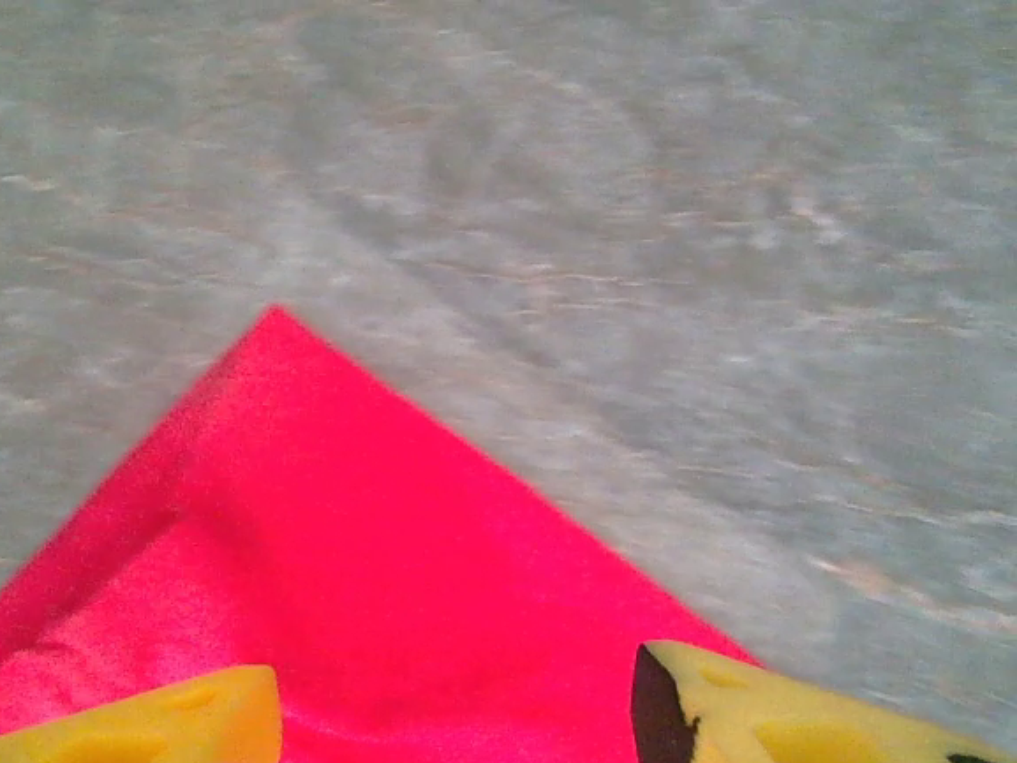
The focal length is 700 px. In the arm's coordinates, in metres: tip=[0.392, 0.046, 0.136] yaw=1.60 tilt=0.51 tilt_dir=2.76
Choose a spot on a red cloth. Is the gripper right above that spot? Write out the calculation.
Red cloth: pixel (298, 524)
Going straight down, the gripper lands at: (373, 542)
Offset right in the image ≈ -0.023 m
Offset up in the image ≈ 0.007 m
Image right, in the arm's axes = (cos(yaw), sin(yaw)) = (cos(1.60), sin(1.60)) = (-0.029, 1.000)
Image up, in the arm's axes = (-sin(yaw), cos(yaw)) = (-1.000, -0.029)
Move = offset right · image right + offset up · image up = -0.023 · (-0.029, 1.000) + 0.007 · (-1.000, -0.029) = (-0.006, -0.023) m
New position = tip + move = (0.392, 0.046) + (-0.006, -0.023) = (0.386, 0.023) m
Length of the move = √((-0.006)² + (-0.023)²) = 0.024 m
Lined up (within 0.02 m)? 0.024 ≥ 0.02, so no
